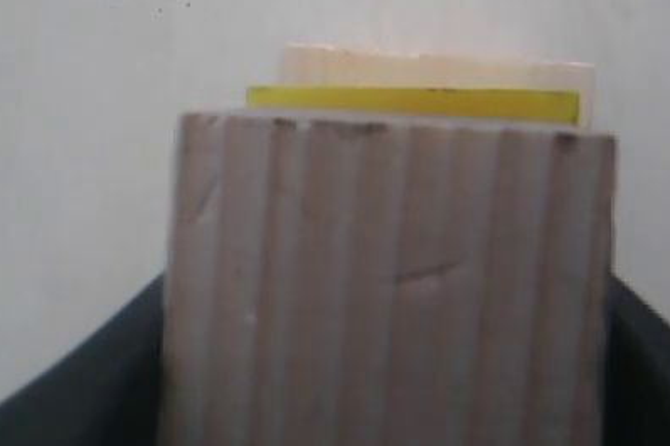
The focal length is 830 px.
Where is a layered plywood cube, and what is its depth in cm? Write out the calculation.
Location: (382, 303)
Opposite edges: (167, 327), (600, 343)
Apparent size = √((600 - 167)² + (343 - 327)²) = 433 px
Real size ≈ 4.8 cm
Depth = focal length · real size / apparent size = 830 · 4.8 / 433 = 9.2 cm
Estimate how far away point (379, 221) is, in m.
0.088
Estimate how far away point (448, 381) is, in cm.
8.7
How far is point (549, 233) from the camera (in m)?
0.089
